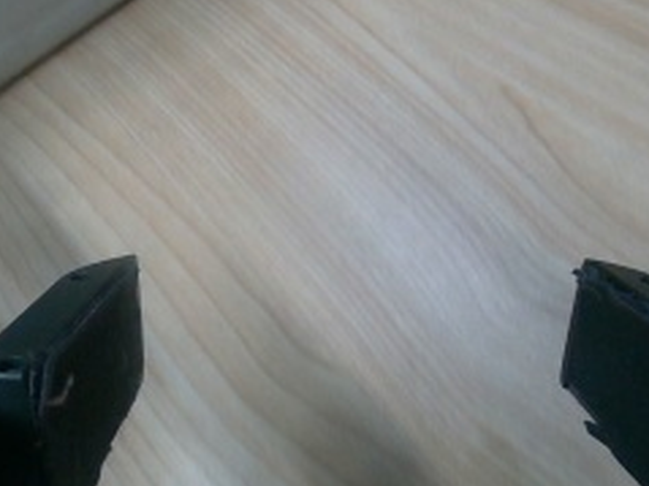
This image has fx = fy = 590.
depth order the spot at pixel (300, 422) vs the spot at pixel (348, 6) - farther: The spot at pixel (348, 6)
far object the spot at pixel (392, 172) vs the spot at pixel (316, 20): The spot at pixel (316, 20)
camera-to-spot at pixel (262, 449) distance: 14 cm
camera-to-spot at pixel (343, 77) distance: 19 cm
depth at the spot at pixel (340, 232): 16 cm
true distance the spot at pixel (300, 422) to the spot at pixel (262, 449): 1 cm
